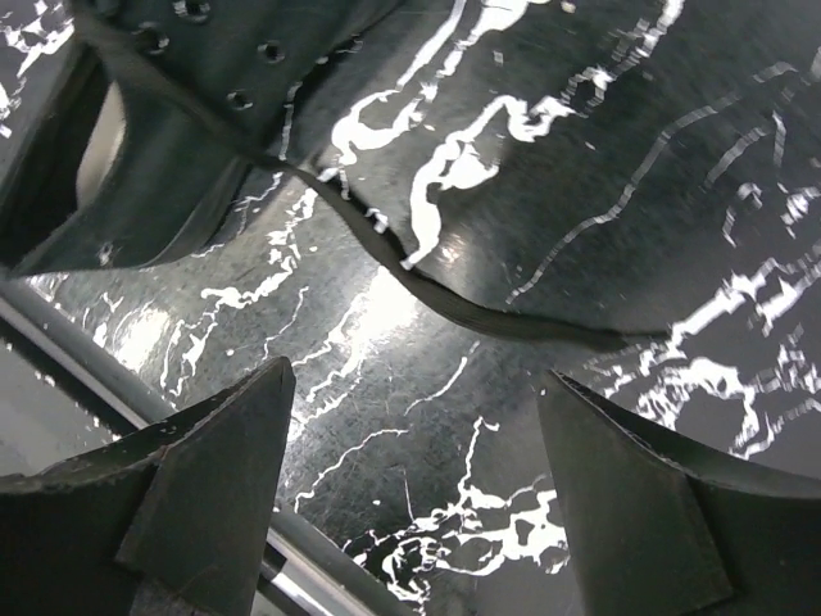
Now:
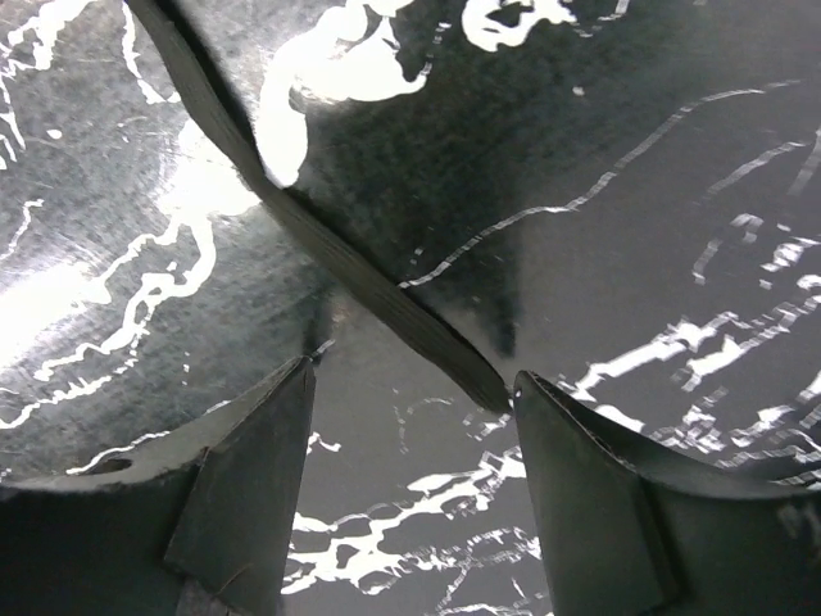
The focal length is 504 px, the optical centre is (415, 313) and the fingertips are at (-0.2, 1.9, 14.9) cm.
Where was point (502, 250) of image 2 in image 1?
[574, 255]
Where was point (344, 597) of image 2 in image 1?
[531, 576]
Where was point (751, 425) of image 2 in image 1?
out of view
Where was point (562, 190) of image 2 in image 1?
[601, 205]
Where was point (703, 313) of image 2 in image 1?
[748, 266]
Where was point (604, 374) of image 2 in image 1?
[685, 332]
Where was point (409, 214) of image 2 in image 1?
[508, 246]
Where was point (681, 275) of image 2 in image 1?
[716, 242]
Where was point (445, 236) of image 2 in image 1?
[534, 254]
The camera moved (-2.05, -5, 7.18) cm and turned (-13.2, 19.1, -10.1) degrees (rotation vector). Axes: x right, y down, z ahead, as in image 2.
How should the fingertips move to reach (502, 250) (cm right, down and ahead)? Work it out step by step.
Match in image 1: (574, 255)
Lens distortion: small
Corrected for the turn = (574, 255) rotated by (13.2, -19.1, 10.1) degrees = (422, 152)
Shift in y = 152 − 250 = -98 px
Pixels from centre = 152 − 313 = -161 px
Depth = (focal length × move down − pixels from centre × move ahead) ÷ shift = (504 × (-5) − (-161) × 7.18) ÷ (-98) = (-2520 − (-1155.98)) ÷ (-98) = -1364.02 ÷ (-98) = 13.9 cm
Right of the camera = (x − centre x) × depth ÷ focal length = (502 − 415) × 13.9 ÷ 504 = 2.4 cm
Down from the camera = (y − centre y) × depth ÷ focal length = (250 − 313) × 13.9 ÷ 504 = -1.7 cm
Offset = (right, down, depth) − fingertips = (2.4, -1.7, 13.9) − (-0.2, 1.9, 14.9) = (2.6, -3.6, -1.0) cm
Is that point where the fingertips would close? no
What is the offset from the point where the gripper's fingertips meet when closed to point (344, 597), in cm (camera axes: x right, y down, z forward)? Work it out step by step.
Match in image 1: (531, 576)
Lens distortion: small
Corrected for the turn = (531, 576) rotated by (13.2, -19.1, 10.1) degrees = (325, 441)
Shift in y = 441 − 597 = -156 px
Pixels from centre = 441 − 313 = 128 px
Depth = (focal length × move down − pixels from centre × move ahead) ÷ shift = (504 × (-5) − 128 × 7.18) ÷ (-156) = (-2520 − 919.04) ÷ (-156) = -3439.04 ÷ (-156) = 22.0 cm
Right of the camera ≈ -3.2 cm
Down from the camera ≈ 12.5 cm
Offset = (right, down, depth) − fingertips = (-3.2, 12.5, 22.0) − (-0.2, 1.9, 14.9) = (-3.0, 10.6, 7.1) cm
Is that point where the fingertips would close? no
